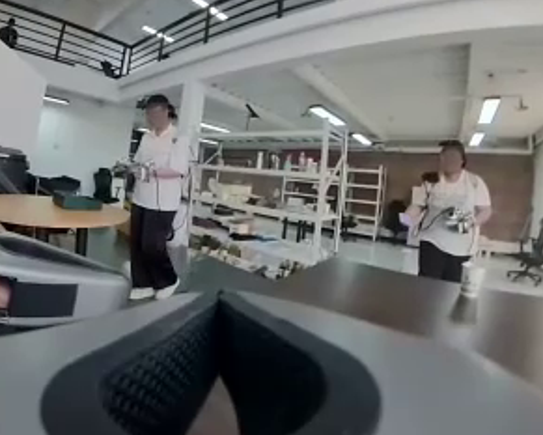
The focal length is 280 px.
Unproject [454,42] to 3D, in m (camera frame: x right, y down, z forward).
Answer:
(1.579, -1.341, 1.889)

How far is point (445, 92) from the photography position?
3.439 m

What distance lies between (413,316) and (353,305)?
0.466 ft

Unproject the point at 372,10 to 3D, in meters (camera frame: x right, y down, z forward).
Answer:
(0.946, -1.716, 1.995)

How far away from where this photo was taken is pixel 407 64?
2.869 metres

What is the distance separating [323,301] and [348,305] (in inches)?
2.30

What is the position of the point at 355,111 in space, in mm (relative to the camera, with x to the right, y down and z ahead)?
(1468, -1744, 4528)

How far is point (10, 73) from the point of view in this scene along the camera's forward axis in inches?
80.59

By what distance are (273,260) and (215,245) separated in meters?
0.889

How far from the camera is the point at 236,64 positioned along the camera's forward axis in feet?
9.734

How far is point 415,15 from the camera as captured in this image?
1.865 m

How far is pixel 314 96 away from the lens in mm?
4475

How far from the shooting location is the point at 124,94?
4597 mm

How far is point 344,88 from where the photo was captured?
12.815 feet

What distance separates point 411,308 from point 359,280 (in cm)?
20.3

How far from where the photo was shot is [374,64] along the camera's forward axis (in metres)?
3.006

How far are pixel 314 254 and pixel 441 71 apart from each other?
259.3 cm
